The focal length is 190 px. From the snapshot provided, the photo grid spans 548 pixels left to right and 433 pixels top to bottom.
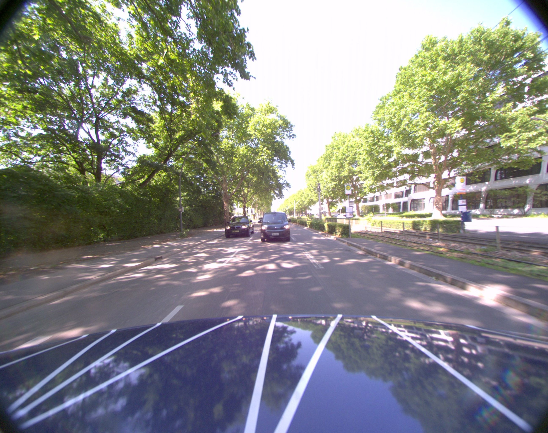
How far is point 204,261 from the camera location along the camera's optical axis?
778 cm

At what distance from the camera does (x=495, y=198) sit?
2639 cm

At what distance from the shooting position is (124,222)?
520 inches

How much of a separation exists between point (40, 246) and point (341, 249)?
46.2ft

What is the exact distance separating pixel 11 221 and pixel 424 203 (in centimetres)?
5891

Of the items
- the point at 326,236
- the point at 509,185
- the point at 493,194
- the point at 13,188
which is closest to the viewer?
the point at 13,188

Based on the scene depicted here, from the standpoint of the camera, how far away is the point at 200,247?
1157 centimetres

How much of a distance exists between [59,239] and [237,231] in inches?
370

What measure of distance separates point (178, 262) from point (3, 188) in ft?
25.0

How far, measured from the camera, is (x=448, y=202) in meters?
38.6

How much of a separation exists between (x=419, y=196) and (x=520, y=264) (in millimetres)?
48866

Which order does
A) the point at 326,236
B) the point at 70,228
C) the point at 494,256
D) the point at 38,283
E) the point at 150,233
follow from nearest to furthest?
the point at 38,283 < the point at 494,256 < the point at 70,228 < the point at 326,236 < the point at 150,233

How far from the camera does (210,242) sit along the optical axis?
14115 mm

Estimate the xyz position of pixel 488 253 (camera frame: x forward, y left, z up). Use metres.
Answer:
(6.84, -7.59, -1.23)

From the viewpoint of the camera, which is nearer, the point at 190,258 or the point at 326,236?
the point at 190,258

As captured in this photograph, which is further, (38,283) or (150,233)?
(150,233)

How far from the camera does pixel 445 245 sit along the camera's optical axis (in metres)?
8.93

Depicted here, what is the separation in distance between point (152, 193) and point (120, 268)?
12.4m

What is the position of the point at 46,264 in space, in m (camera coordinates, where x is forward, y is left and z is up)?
(7.43, 8.84, -1.75)

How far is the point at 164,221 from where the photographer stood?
60.3 ft

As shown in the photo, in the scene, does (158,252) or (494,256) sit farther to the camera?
(158,252)

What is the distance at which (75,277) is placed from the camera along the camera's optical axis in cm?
558

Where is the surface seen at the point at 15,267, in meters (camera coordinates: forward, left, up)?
(6.95, 9.39, -1.78)
